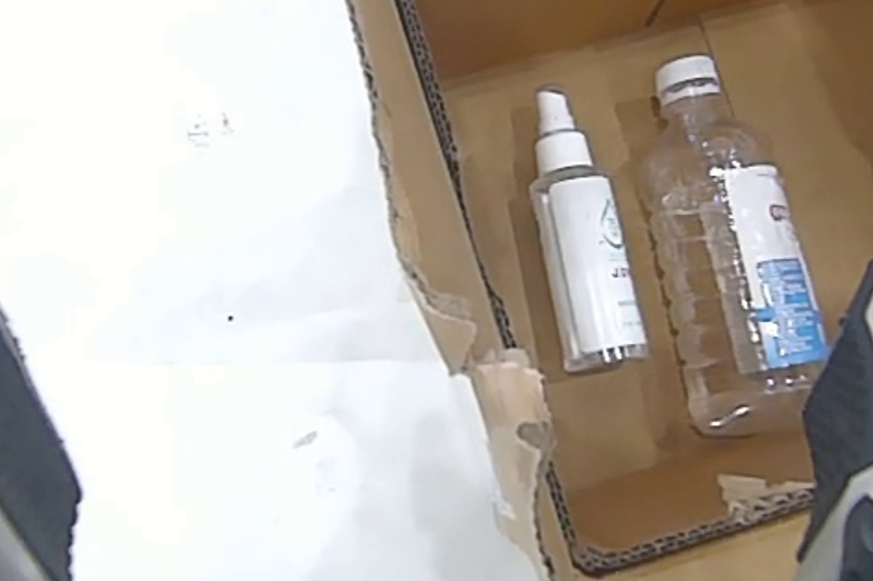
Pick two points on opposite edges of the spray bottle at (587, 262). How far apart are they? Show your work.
True size ≈ 13.7 cm
Opposite edges: (553, 89), (608, 363)
Apparent size = √((608 - 553)² + (363 - 89)²) = 279 px
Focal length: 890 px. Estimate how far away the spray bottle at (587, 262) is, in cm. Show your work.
Depth = focal length × true size / apparent size = 890 × 13.7 / 279 = 43.7 cm
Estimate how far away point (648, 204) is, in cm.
43.3
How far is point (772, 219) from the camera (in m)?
0.40
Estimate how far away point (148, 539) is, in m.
0.42
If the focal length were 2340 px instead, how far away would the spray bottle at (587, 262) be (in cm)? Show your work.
Depth = focal length × true size / apparent size = 2340 × 13.7 / 279 = 114.9 cm
